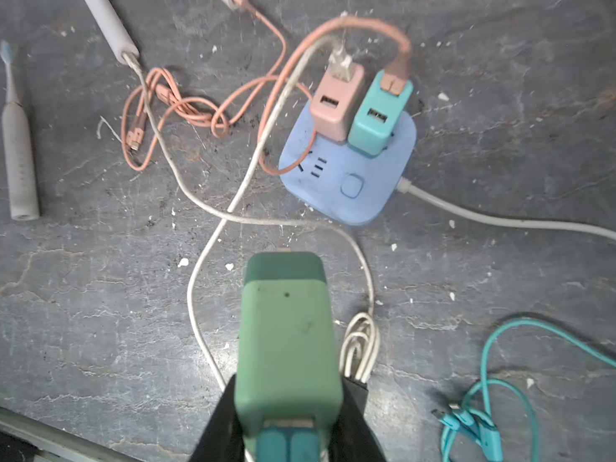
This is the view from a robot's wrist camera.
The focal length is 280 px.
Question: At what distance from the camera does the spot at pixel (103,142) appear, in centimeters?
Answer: approximately 31.0cm

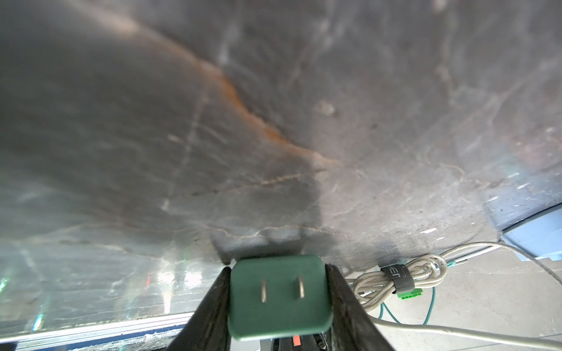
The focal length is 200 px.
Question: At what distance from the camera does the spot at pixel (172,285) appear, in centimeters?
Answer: approximately 9.7cm

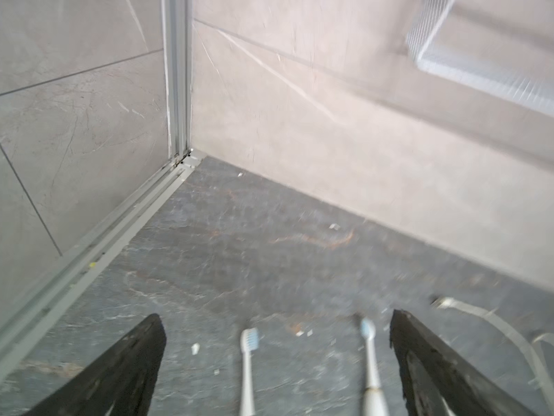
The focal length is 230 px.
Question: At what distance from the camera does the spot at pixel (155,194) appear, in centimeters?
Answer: approximately 44.1cm

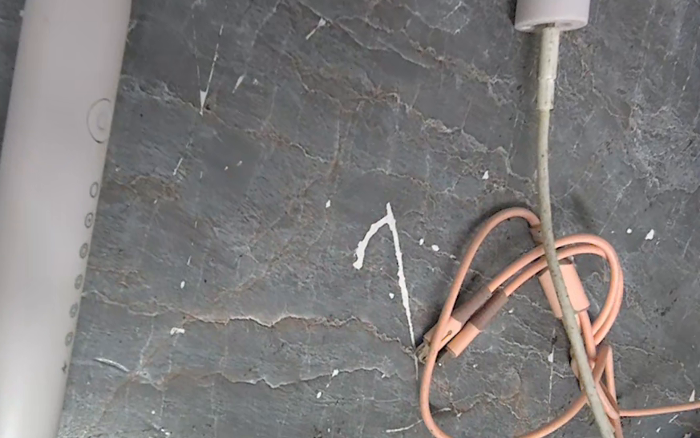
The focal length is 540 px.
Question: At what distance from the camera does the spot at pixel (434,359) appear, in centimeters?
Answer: approximately 22.3cm

